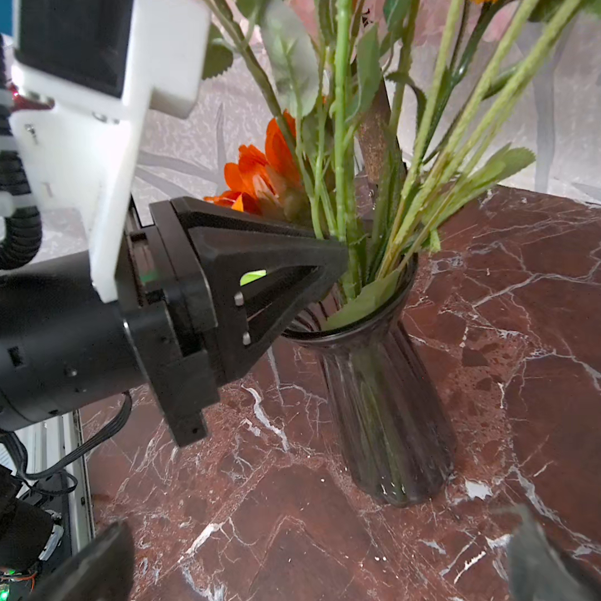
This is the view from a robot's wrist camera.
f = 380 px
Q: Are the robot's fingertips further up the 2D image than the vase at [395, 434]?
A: no
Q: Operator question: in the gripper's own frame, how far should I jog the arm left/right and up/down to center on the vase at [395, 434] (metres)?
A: right: 0.05 m, down: 0.10 m
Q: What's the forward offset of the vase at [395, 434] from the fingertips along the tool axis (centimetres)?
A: 15 cm
